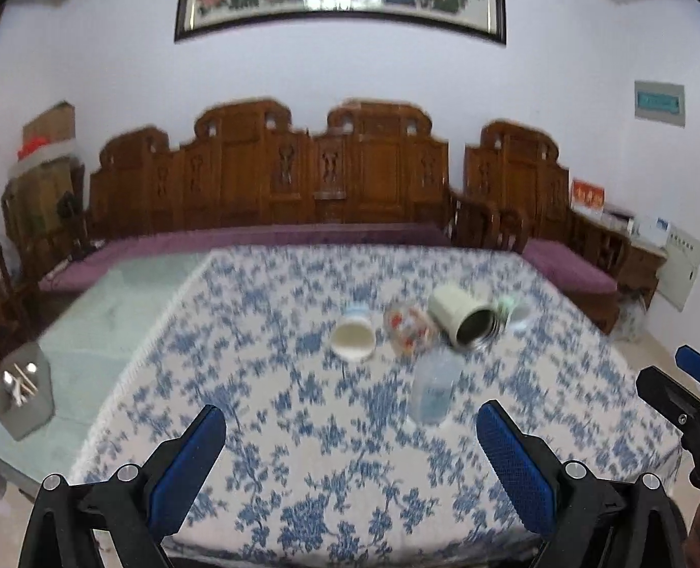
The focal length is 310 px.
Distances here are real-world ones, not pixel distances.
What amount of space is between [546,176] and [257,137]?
1606 mm

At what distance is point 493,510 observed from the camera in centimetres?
25.0

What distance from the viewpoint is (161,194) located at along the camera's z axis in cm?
146.7

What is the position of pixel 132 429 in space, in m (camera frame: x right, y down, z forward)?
(-0.306, 0.193, 0.323)

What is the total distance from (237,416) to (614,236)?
1.734 m

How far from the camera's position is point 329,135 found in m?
1.451

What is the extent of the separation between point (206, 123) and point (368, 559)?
5.940 feet

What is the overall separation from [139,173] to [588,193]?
2688mm

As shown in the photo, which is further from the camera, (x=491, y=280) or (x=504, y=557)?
(x=491, y=280)

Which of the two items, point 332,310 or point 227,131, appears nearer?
point 332,310

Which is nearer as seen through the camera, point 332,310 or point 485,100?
point 332,310

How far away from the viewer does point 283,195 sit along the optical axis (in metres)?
1.509

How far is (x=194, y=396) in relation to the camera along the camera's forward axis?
396mm

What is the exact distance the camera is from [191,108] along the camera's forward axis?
53.72 inches

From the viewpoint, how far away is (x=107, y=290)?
27.29 inches

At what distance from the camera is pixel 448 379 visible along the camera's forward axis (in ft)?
1.131

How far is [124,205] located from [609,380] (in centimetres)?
219.5

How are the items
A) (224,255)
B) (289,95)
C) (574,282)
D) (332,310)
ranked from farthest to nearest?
(289,95)
(574,282)
(224,255)
(332,310)

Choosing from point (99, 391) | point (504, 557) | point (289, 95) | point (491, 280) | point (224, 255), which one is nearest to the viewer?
point (504, 557)

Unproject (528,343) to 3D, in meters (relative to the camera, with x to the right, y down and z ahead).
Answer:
(0.346, 0.108, 0.528)

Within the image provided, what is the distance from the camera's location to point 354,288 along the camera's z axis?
702 millimetres

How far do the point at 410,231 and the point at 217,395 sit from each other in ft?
4.062

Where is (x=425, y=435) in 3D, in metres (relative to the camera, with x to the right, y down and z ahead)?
(0.096, 0.190, 0.354)
